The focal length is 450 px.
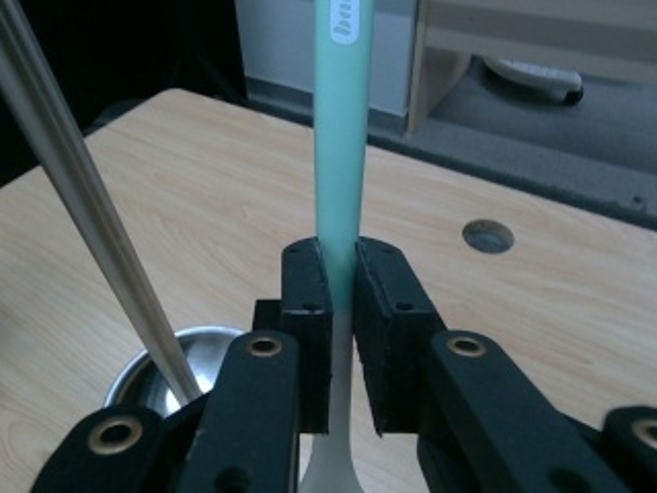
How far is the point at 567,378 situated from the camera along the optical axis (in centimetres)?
35.3

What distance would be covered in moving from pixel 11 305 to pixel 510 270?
1.590 feet

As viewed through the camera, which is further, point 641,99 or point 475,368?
point 641,99

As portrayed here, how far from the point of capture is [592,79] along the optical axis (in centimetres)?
185.3

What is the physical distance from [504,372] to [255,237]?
1.382ft

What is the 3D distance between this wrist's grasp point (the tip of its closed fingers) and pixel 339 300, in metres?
0.008

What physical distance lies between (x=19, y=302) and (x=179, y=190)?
0.21 metres

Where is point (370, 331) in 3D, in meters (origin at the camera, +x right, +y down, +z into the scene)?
(0.008, 0.017, 0.088)

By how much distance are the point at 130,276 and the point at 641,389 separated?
36.7 centimetres

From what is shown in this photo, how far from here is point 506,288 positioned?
0.41 metres

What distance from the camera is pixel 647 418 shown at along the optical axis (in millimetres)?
58

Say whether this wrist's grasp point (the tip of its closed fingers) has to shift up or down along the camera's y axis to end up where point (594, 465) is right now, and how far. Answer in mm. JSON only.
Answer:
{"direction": "down", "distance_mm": 17}

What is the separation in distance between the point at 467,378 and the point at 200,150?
22.73 inches

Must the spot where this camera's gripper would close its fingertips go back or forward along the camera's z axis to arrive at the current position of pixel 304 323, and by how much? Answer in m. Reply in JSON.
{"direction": "back", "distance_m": 0.037}

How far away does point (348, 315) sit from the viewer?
11.1 centimetres

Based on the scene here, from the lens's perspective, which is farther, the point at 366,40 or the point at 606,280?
the point at 606,280

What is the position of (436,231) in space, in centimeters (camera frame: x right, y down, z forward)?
(11.0, -1.6, 46.9)

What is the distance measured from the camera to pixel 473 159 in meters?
1.52

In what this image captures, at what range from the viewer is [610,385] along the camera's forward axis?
349 mm

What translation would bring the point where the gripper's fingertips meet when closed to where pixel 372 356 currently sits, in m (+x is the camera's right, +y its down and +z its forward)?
(0.007, 0.015, -0.027)

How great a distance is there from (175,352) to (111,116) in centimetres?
168.6

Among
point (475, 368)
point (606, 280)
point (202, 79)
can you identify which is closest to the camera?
point (475, 368)

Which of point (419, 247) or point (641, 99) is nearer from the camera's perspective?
point (419, 247)

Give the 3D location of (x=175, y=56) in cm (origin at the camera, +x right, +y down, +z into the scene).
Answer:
(-55.0, -68.3, 156.4)

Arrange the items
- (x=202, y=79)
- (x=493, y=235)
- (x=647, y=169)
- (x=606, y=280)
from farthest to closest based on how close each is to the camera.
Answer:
(x=202, y=79), (x=647, y=169), (x=493, y=235), (x=606, y=280)

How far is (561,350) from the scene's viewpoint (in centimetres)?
36.9

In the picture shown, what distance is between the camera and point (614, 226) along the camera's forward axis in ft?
1.52
